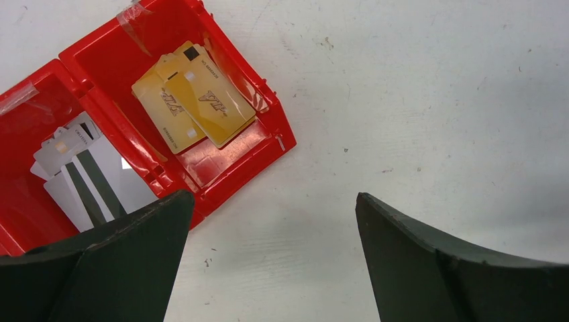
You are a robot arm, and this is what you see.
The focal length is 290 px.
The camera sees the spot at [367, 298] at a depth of 13 inches.
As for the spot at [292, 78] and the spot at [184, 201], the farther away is the spot at [292, 78].
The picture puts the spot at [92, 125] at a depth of 12 inches.
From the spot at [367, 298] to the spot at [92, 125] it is 14 inches.
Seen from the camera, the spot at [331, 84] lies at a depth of 13 inches.
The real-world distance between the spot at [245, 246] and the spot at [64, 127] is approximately 9 inches.
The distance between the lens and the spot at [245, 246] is 13 inches.
